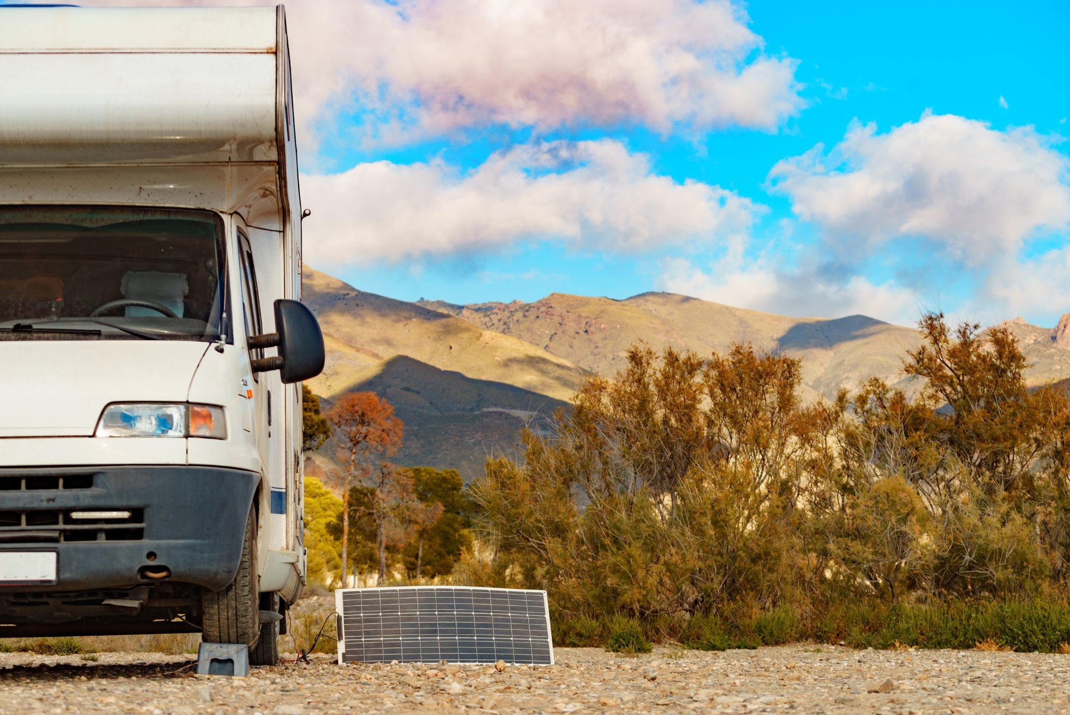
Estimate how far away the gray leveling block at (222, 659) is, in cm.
538.3
